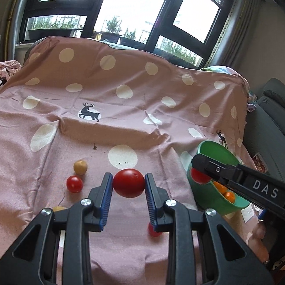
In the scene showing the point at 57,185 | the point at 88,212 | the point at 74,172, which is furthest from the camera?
the point at 74,172

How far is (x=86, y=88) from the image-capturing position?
0.463 m

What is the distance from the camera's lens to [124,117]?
41.5 centimetres

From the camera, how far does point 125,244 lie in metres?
0.165

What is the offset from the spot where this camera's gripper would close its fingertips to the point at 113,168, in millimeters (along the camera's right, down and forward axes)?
(-47, 18, 139)

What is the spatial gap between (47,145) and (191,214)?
24.9cm

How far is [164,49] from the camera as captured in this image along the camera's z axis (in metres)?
1.147

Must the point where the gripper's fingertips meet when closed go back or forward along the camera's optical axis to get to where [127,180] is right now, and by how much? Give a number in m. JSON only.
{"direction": "back", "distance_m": 0.020}

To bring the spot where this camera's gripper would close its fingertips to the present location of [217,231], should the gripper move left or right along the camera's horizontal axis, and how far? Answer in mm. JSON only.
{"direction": "right", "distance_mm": 52}

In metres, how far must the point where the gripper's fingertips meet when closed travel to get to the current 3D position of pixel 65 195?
0.140

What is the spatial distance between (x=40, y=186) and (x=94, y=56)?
21.00 inches

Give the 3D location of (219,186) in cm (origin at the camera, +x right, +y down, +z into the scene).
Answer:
(19.9, 11.0, 29.2)

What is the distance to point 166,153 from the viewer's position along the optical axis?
1.062ft

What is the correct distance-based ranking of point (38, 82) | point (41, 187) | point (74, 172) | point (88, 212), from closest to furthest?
point (88, 212) → point (41, 187) → point (74, 172) → point (38, 82)

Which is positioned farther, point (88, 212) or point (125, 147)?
point (125, 147)

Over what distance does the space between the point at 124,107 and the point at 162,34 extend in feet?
3.414

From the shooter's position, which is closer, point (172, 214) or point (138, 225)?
point (172, 214)

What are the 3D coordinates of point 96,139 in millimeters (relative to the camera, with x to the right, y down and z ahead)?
(-107, -7, 300)

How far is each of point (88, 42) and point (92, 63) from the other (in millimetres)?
113

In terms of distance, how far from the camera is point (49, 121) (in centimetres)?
25.8

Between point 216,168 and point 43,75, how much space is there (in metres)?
0.647

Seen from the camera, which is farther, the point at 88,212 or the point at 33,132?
the point at 33,132

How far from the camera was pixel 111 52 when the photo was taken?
48.1 cm

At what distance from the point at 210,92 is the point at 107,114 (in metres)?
0.552

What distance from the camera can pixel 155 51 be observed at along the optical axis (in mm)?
1125

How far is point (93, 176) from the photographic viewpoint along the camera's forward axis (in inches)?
9.38

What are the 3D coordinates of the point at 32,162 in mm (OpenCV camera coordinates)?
(-197, 35, 183)
